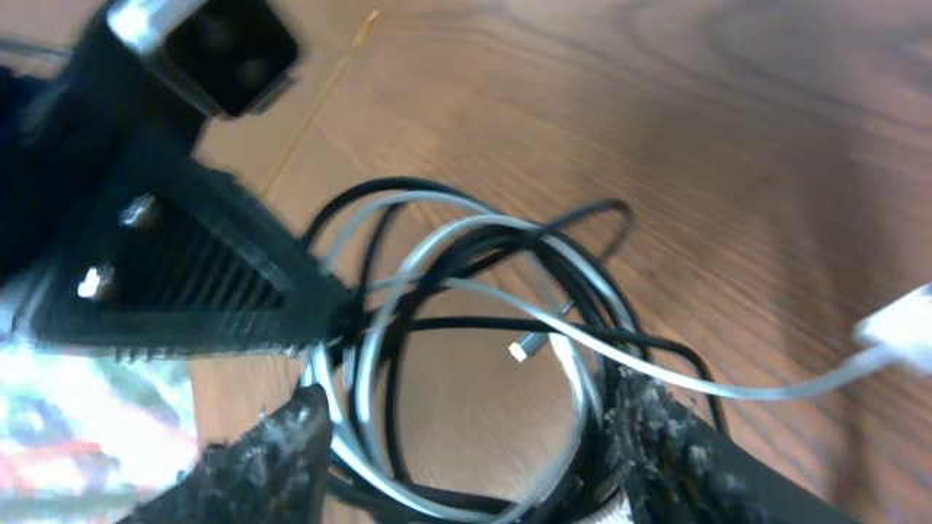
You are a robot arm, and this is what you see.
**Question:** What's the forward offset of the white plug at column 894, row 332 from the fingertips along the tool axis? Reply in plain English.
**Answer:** Along the gripper's pointing direction, the white plug at column 894, row 332 lies ahead of the fingertips by 10.8 centimeters.

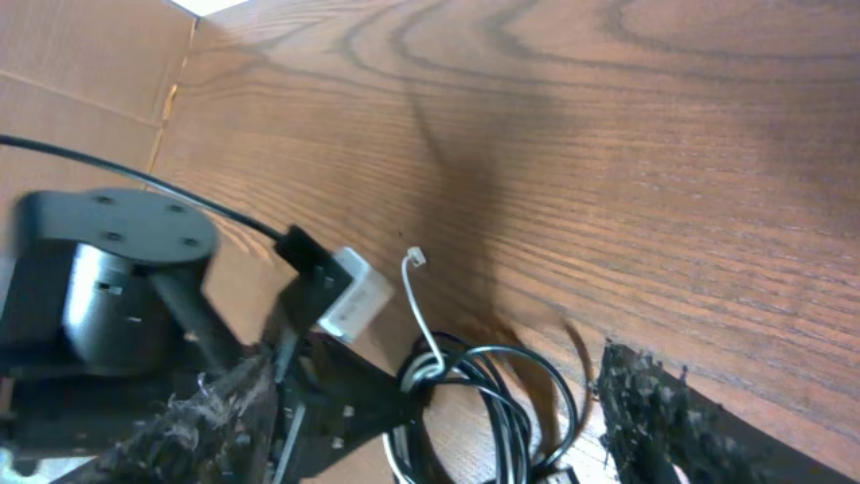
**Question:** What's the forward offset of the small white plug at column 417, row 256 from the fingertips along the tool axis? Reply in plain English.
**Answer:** Along the gripper's pointing direction, the small white plug at column 417, row 256 lies ahead of the fingertips by 23.2 centimeters.

